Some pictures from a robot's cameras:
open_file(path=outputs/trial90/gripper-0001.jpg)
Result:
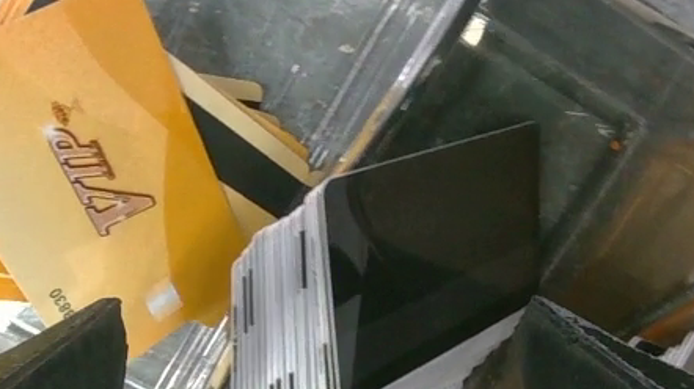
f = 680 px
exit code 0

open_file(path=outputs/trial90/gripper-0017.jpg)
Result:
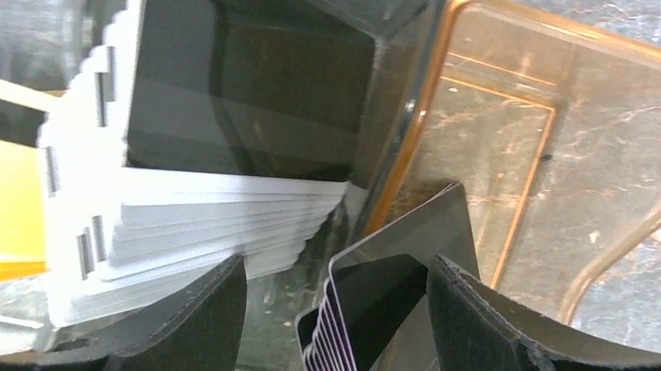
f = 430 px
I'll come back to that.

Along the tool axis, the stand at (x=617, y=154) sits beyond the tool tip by 2.1 in.
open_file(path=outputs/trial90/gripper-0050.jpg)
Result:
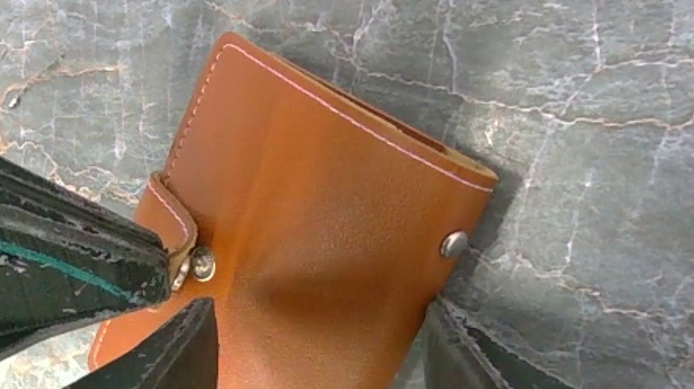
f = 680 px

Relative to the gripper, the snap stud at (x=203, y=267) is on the left.
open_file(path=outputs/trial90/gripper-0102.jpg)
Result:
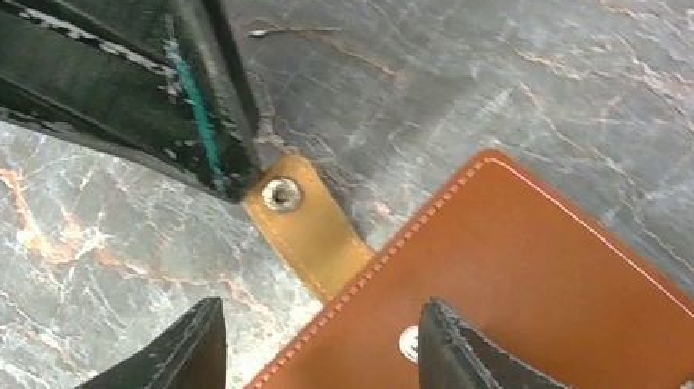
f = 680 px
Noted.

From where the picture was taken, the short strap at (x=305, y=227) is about 7.4 in away.
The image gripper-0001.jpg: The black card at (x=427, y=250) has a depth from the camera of 6.4 in.
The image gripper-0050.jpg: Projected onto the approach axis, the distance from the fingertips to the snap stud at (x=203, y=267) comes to 0.6 in.
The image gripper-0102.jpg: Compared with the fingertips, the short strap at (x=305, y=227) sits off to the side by 0.2 in to the left.
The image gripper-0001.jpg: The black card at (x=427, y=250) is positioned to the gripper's right.
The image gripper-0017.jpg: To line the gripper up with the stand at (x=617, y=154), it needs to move 4.7 in to the right.
